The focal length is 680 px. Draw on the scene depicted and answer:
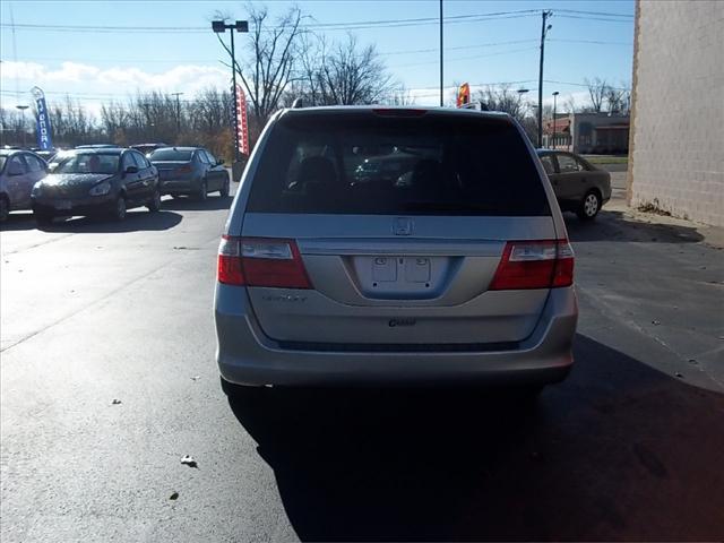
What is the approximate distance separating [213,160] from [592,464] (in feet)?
70.0

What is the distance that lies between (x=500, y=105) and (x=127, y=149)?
48.8m

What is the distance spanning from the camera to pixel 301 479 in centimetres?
352

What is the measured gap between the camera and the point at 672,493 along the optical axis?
10.9ft

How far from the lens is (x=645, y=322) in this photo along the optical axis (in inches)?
258

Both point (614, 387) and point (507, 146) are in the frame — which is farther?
point (614, 387)

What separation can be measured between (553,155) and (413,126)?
1181cm

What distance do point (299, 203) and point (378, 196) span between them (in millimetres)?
406

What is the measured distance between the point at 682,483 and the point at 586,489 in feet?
1.65

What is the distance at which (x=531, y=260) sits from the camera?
346 centimetres

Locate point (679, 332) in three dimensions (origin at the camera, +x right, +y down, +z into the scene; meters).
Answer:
(2.89, 0.55, 6.23)

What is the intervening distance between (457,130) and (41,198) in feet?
44.9

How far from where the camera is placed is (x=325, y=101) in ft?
158

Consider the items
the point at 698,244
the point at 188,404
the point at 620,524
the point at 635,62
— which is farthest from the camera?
the point at 635,62

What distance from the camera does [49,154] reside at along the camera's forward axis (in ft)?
114

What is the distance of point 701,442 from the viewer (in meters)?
3.90

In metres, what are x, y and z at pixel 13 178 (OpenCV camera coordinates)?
(-8.31, -2.22, 16.28)

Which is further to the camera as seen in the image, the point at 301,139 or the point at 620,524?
the point at 301,139

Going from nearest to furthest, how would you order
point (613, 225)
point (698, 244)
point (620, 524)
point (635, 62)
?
point (620, 524), point (698, 244), point (613, 225), point (635, 62)

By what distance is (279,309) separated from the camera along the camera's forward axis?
345 cm

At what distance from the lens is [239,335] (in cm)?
351

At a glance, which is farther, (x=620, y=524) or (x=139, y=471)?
(x=139, y=471)

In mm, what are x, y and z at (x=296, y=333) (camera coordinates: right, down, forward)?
(-330, 313, 3465)
